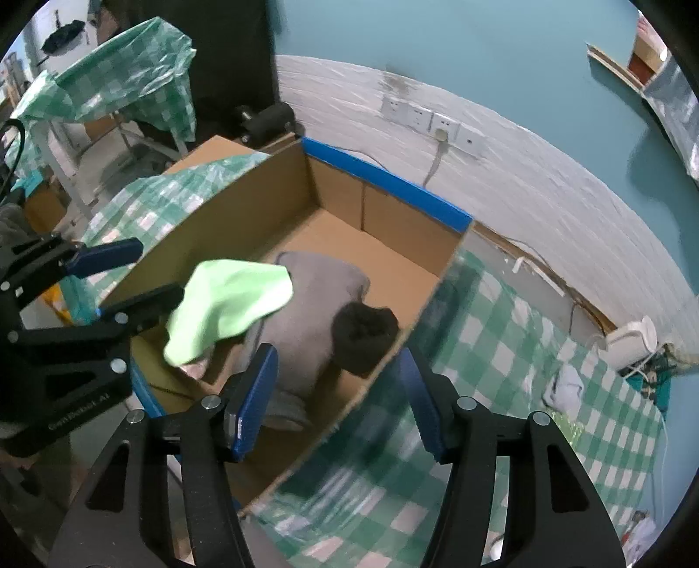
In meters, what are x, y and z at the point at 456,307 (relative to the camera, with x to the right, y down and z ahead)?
(0.136, 0.028, 0.288)

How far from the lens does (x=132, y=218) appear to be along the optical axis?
0.379 meters

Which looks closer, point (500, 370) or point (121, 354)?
point (121, 354)

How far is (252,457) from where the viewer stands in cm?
22.1

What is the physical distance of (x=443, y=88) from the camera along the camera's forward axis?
557 millimetres

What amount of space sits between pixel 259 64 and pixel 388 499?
4.021ft

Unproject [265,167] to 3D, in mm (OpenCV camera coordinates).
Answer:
(-83, -132, 281)

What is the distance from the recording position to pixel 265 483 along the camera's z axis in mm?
201

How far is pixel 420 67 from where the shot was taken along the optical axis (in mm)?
546

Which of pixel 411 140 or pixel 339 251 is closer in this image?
pixel 339 251

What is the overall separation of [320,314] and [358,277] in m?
0.077

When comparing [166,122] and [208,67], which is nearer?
[166,122]

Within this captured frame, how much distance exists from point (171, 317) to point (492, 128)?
0.812m

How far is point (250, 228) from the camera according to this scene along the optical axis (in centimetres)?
31.8

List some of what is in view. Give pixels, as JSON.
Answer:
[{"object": "small pale cloth", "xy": [566, 387]}, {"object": "white kettle", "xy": [631, 341]}]

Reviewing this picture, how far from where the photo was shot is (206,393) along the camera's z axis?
25.2 centimetres

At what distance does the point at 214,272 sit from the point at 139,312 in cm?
15.6

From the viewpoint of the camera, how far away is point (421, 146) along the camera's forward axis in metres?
0.753
